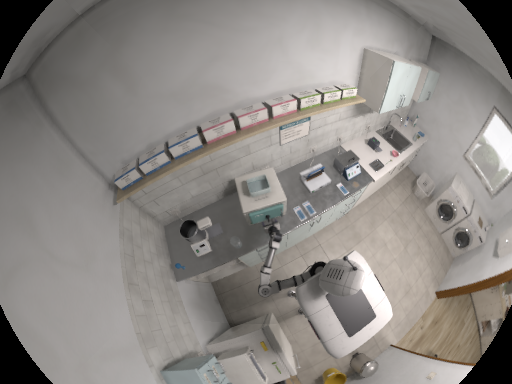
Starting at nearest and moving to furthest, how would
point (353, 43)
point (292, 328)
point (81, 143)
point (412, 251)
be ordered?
point (81, 143)
point (353, 43)
point (292, 328)
point (412, 251)

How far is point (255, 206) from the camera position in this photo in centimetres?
123.3

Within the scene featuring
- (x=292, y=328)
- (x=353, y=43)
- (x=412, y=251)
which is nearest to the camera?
(x=353, y=43)

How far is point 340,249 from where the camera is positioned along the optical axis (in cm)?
203.1

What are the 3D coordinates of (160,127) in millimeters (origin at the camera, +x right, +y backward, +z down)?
(-565, -836, -381)

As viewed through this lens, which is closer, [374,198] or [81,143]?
[81,143]

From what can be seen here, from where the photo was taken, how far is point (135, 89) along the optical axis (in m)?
0.594

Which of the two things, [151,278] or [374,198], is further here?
[374,198]

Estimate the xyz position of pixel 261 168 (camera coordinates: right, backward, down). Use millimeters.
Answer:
(51, -1547, -217)

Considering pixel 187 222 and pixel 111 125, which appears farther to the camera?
pixel 187 222

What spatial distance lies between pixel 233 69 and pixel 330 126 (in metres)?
1.142

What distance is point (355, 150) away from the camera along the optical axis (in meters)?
1.763

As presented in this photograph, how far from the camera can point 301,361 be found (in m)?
1.281

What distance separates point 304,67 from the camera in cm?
89.9

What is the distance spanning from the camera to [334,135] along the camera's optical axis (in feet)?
5.380

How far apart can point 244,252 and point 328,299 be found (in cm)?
80.5

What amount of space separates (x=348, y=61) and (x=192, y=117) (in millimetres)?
1296

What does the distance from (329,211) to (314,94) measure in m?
1.122

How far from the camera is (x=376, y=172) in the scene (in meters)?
1.559

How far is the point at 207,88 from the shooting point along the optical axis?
0.794 meters

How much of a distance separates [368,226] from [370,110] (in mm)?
1648

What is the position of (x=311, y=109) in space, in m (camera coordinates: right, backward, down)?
(0.374, -1.000, -0.556)

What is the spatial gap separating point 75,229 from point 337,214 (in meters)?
2.393
